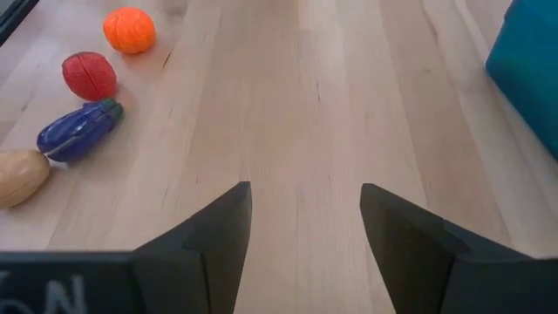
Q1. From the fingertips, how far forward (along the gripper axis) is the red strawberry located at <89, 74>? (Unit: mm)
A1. 177 mm

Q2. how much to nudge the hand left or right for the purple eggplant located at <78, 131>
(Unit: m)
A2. 0.178 m left

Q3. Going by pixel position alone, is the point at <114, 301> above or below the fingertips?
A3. below

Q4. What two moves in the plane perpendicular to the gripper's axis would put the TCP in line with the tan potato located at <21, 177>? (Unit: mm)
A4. 209 mm left and 36 mm down

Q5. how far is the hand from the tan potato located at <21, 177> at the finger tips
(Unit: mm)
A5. 234 mm

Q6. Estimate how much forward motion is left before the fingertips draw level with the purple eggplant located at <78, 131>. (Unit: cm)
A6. 13.2 cm

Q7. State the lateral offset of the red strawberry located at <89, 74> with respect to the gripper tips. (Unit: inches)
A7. 7.4 in left

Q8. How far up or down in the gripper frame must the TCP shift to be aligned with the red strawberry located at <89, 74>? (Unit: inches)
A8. 1.4 in up

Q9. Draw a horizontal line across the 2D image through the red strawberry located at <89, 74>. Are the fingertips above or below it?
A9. below

